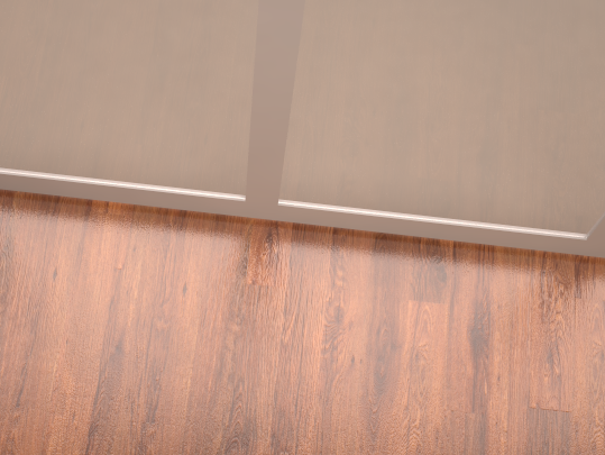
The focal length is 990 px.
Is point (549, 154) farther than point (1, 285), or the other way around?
point (1, 285)

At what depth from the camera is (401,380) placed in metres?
2.94

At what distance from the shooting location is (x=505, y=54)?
234 cm

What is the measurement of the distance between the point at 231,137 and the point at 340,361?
2.41 feet

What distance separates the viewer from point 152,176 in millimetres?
2954

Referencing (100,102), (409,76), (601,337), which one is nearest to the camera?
(409,76)

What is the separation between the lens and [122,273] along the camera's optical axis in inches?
119

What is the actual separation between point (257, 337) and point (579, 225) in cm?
99

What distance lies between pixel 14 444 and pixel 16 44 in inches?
43.3

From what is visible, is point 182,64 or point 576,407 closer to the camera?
point 182,64

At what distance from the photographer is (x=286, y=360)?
9.63 ft

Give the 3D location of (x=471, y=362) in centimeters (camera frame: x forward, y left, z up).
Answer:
(298, -51, -40)

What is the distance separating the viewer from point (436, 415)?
2.90 meters

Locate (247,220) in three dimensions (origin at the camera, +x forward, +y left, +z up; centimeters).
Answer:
(313, 17, 2)

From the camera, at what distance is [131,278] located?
3011mm

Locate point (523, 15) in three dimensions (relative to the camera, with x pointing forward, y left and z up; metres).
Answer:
(2.23, -0.46, 0.43)

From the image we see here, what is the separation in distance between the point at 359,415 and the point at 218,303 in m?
0.54

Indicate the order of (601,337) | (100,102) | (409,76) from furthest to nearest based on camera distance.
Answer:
(601,337) → (100,102) → (409,76)

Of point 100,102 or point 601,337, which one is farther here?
point 601,337

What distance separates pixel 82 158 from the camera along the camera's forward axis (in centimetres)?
289

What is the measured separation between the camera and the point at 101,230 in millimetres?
3075

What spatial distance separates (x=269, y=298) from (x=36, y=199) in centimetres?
80

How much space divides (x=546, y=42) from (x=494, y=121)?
12.3 inches
